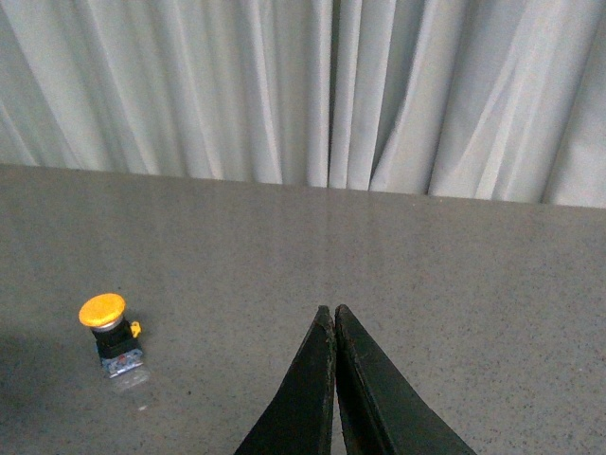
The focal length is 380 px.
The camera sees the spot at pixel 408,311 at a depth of 16 inches.
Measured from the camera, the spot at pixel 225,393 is 13 inches away.
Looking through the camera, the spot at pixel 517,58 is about 19 inches away.
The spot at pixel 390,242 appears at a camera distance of 21 inches.
